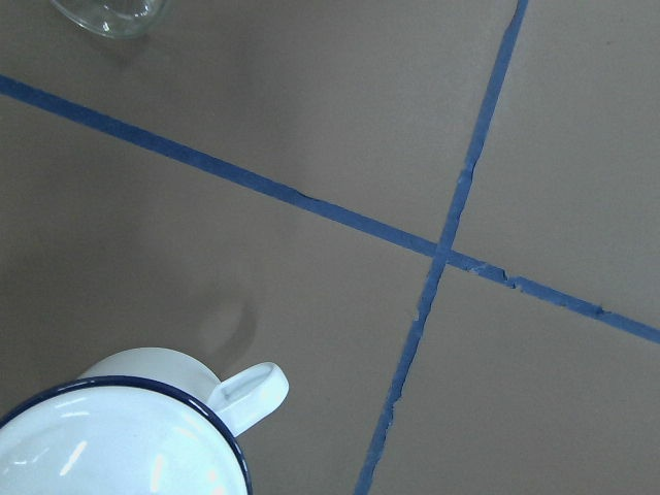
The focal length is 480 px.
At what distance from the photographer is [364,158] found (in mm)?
302

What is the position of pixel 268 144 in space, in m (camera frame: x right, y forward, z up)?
(-0.037, 0.290, 0.064)

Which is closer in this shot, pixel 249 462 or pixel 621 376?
pixel 249 462

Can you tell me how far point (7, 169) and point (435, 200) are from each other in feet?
0.824

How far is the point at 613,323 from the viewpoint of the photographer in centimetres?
33.8

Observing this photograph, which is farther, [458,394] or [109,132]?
[458,394]

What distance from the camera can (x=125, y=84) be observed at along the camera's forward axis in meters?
0.274

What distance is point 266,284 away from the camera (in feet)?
0.953

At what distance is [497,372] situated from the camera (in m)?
0.321

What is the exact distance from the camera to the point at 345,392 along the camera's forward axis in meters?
0.301

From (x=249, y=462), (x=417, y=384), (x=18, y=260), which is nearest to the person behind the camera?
(x=18, y=260)

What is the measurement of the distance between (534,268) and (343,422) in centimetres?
16.4

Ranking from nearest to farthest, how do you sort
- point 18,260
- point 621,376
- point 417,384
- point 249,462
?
1. point 18,260
2. point 249,462
3. point 417,384
4. point 621,376

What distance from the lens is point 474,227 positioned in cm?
31.7

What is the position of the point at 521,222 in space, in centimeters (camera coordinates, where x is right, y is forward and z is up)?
(12.9, 32.3, 1.9)

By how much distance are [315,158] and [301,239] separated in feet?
0.168

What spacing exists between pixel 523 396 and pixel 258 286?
194 mm

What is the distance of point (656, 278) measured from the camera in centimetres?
34.5

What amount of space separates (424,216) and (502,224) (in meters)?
0.056

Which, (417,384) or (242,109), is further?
(417,384)

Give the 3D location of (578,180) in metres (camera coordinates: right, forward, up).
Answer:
(0.172, 0.332, 0.048)

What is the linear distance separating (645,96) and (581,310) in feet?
0.530

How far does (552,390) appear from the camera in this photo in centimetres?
32.9
